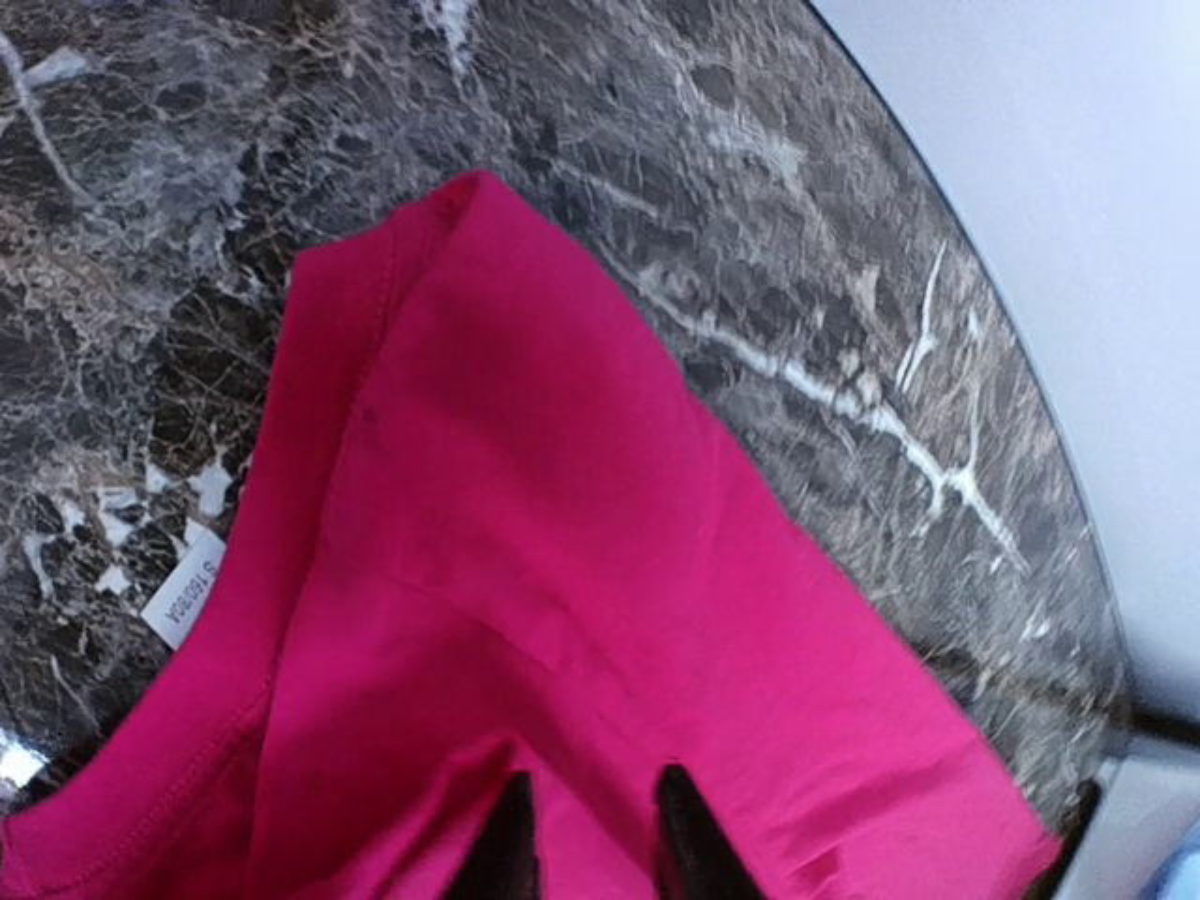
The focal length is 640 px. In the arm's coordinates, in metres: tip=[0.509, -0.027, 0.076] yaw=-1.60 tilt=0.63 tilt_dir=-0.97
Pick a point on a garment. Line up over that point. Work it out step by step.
Garment: at (510, 561)
Going straight down, the gripper lands at: (484, 687)
Gap right in the picture ≈ 0.007 m
Gap up in the picture ≈ 0.028 m
Picture right, in the arm's axes = (cos(yaw), sin(yaw)) = (cos(-1.60), sin(-1.60)) = (-0.029, -1.000)
Picture up, in the arm's axes = (-sin(yaw), cos(yaw)) = (1.000, -0.029)
Move = gap right × picture right + gap up × picture up = 0.007 × (-0.029, -1.000) + 0.028 × (1.000, -0.029) = (0.028, -0.008) m
New position = tip + move = (0.509, -0.027) + (0.028, -0.008) = (0.537, -0.035) m
Distance to move = √(0.028² + (-0.008)²) = 0.029 m
Lined up to begin with (within 0.02 m)? 0.029 ≥ 0.02, so no
